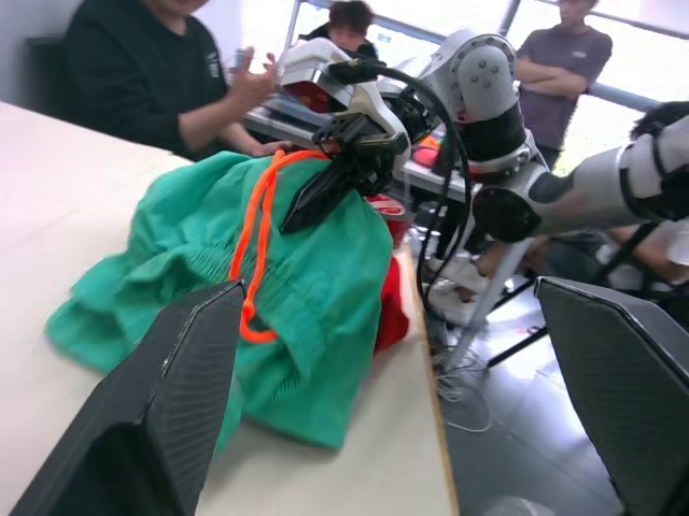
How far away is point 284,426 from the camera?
10.61 inches

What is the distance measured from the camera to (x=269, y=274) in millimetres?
276

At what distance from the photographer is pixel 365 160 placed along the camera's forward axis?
31.9cm

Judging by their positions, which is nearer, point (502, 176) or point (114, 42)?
point (502, 176)

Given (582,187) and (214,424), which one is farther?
(582,187)

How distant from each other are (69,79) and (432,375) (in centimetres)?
95.4

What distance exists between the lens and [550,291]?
98 mm

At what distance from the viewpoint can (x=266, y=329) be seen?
0.870 feet

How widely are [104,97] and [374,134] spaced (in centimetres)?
81.6

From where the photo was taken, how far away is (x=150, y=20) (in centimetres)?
89.0

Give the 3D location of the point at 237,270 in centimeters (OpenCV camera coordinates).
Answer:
(-6.8, 0.9, 27.1)

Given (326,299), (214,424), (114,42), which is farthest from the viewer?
(114,42)

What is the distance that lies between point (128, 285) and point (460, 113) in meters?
0.295

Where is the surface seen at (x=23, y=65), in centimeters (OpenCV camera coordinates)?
(-64.4, -38.5, 84.0)

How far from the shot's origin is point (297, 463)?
26.9 cm

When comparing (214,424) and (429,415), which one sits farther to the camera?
(429,415)

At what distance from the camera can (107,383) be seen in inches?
2.38

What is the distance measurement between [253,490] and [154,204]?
0.666 feet

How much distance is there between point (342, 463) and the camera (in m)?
0.280

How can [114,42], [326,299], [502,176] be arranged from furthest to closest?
[114,42]
[502,176]
[326,299]

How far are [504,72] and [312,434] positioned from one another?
312 millimetres

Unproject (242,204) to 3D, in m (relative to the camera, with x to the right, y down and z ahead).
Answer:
(-0.073, -0.037, 0.305)

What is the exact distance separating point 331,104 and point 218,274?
0.555 ft
